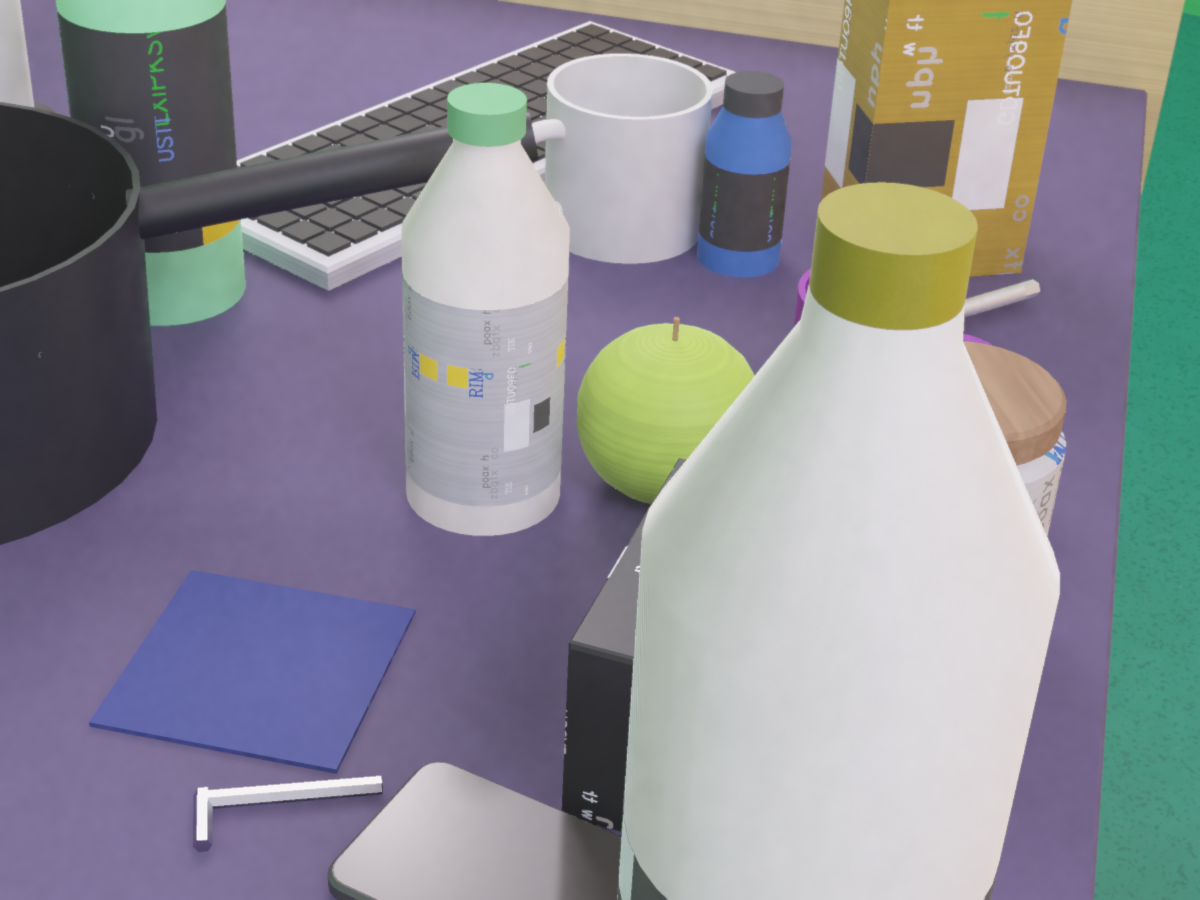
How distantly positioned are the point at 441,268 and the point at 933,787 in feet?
1.280

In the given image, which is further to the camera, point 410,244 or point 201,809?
point 410,244

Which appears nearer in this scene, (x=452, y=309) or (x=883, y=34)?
(x=452, y=309)

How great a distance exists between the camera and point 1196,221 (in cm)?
288.4

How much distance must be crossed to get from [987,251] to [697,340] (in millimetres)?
268

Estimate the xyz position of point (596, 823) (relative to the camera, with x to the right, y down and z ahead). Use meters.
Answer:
(-0.001, 0.129, 0.649)

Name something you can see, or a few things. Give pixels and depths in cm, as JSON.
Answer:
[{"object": "hex key", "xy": [271, 796], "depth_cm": 64.9}]

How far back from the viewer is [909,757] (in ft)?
1.222

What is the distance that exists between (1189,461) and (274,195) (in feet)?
5.802

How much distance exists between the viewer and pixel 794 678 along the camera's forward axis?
36.3 cm

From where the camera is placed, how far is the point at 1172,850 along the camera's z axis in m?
1.767

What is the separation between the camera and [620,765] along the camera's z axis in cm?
63.1

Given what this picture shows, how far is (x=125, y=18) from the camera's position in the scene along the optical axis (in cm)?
83.2

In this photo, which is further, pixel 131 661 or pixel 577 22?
pixel 577 22

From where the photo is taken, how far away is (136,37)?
2.748 ft

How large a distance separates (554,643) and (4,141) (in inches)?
14.11

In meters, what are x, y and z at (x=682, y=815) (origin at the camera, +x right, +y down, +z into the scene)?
(0.018, 0.078, 0.401)

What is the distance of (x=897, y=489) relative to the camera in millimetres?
357
